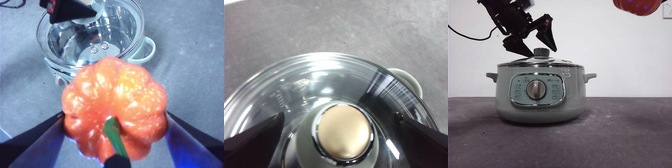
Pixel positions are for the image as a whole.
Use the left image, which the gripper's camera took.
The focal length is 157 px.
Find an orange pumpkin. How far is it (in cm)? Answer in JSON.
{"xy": [115, 101], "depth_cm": 10.4}
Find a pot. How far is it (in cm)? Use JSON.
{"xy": [142, 52], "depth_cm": 35.2}
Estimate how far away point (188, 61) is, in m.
0.450
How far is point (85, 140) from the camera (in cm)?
11.0
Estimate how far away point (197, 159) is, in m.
0.090
